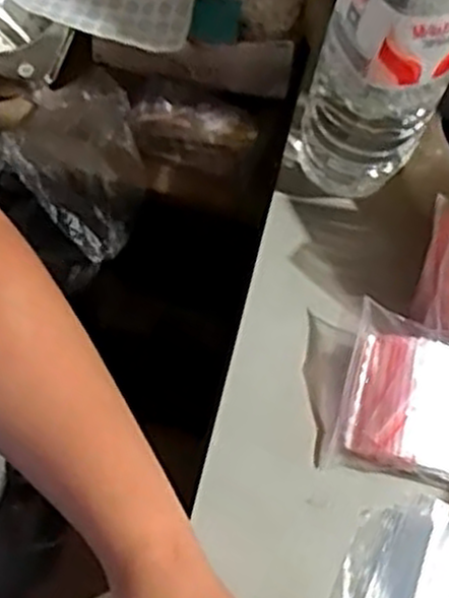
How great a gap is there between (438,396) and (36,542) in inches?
12.12

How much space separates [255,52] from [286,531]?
1.085 feet

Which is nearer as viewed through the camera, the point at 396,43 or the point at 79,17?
the point at 396,43

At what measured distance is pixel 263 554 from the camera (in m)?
0.408

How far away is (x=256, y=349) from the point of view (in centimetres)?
46.3

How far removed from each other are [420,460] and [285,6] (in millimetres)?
322

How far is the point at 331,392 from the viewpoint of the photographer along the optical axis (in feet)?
1.470

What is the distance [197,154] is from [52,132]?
0.343 feet

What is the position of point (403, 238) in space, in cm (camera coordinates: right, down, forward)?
(10.9, -3.7, 49.7)

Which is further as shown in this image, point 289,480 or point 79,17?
point 79,17

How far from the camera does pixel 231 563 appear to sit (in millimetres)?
407

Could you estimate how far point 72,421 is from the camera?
1.235ft

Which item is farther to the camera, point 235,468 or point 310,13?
point 310,13

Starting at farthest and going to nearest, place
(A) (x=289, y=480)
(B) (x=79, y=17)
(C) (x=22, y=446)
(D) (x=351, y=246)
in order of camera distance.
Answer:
1. (B) (x=79, y=17)
2. (D) (x=351, y=246)
3. (A) (x=289, y=480)
4. (C) (x=22, y=446)

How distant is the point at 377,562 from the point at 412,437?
67 mm

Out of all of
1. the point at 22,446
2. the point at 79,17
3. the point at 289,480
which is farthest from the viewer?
the point at 79,17

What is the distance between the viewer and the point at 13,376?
38.3 cm

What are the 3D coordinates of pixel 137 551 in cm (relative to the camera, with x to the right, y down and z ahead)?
(-3.8, 11.2, 35.0)

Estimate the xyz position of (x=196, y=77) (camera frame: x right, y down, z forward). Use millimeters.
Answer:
(-21, -161, 590)

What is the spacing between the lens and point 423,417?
427mm

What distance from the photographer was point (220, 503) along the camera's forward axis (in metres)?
0.417

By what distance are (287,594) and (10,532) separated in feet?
0.808

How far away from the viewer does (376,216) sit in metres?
0.505
